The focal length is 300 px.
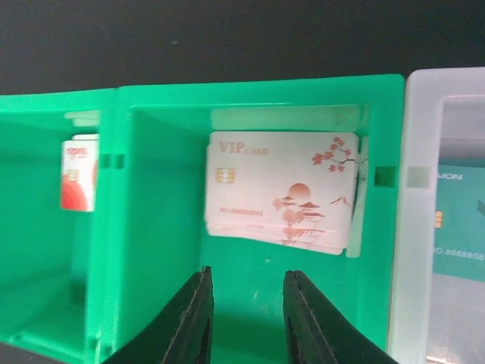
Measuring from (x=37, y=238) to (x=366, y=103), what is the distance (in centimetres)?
23.8

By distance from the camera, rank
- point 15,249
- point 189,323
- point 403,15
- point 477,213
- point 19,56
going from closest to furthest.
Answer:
1. point 189,323
2. point 477,213
3. point 403,15
4. point 15,249
5. point 19,56

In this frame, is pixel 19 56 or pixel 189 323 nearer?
pixel 189 323

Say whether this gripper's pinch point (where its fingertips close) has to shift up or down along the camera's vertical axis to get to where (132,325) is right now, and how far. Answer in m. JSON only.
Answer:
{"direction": "down", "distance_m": 0.036}

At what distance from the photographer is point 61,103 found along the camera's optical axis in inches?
5.96

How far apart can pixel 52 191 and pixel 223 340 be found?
17.0 centimetres

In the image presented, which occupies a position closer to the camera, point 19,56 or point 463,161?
point 463,161

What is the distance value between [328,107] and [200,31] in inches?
5.69

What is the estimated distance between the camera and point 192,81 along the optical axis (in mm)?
213

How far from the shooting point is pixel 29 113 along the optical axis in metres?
0.165

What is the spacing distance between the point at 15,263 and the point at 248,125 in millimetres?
190

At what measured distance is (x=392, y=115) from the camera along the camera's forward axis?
0.099m

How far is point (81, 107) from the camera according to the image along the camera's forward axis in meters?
0.146

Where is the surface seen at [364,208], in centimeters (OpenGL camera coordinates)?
(4.3, -0.9, -10.2)

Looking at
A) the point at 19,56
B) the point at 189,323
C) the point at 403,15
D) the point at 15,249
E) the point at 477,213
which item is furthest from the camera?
the point at 19,56

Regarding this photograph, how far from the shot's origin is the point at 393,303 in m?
0.098

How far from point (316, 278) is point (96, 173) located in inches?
5.35

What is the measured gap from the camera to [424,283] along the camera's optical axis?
94 mm

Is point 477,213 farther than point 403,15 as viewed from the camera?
No

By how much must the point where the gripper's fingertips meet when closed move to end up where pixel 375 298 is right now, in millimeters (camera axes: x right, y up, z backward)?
(43, -6, -4)

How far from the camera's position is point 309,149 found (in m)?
0.165

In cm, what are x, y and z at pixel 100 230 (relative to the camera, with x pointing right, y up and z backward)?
(-6.6, -2.2, -14.0)

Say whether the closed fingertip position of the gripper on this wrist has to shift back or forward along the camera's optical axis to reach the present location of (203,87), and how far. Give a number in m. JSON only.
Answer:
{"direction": "forward", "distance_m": 0.027}

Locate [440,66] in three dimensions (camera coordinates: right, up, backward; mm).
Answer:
(110, 64, -160)

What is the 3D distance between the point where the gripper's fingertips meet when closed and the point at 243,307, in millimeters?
111

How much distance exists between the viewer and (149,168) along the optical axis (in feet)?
0.485
